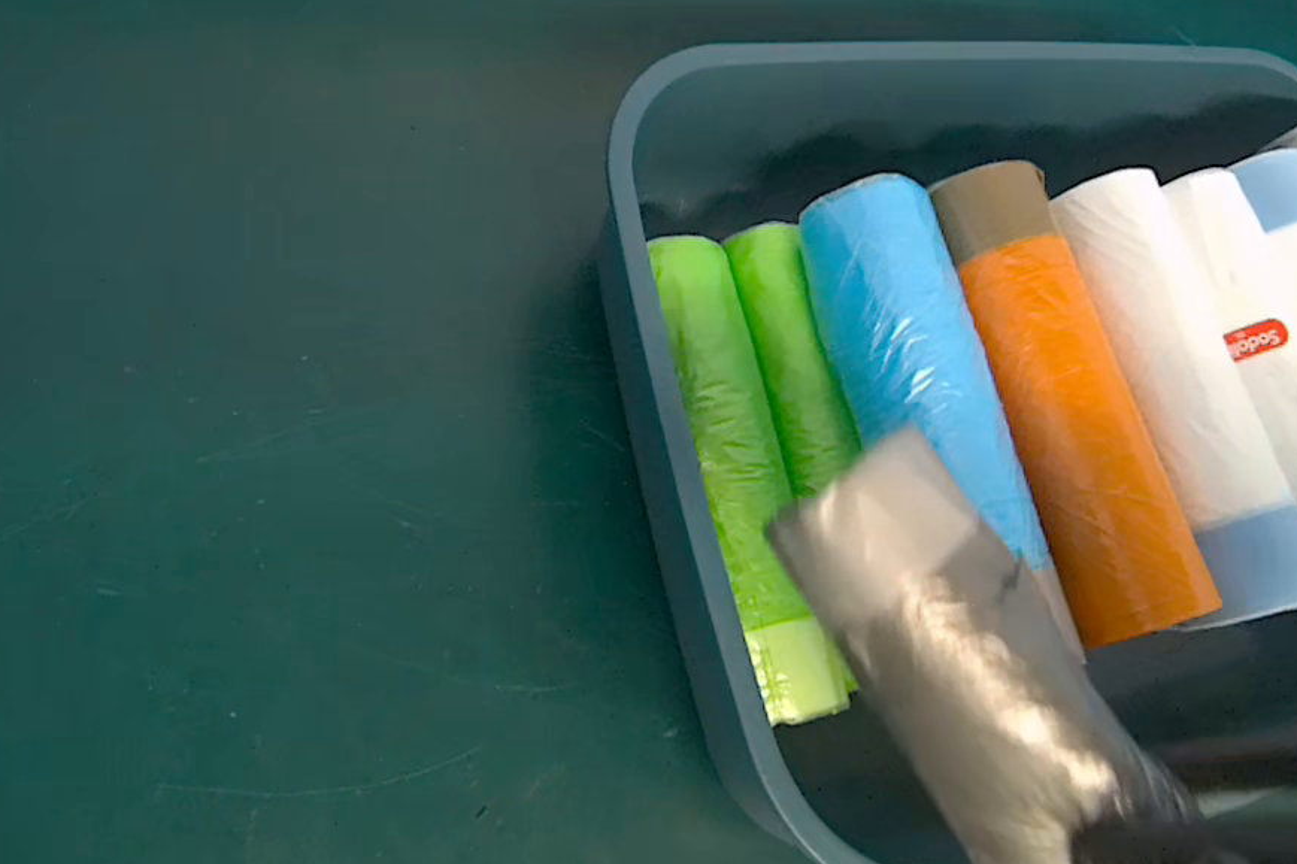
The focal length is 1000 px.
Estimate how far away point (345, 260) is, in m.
0.34
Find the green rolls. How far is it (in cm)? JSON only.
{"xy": [736, 421], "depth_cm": 31.2}
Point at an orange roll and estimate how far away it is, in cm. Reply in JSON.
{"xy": [1085, 437], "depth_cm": 29.8}
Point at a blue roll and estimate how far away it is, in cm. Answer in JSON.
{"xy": [909, 343], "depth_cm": 29.7}
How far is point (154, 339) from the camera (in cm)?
30.7
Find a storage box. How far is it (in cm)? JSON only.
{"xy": [630, 343], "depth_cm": 30.1}
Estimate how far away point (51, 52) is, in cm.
33.0
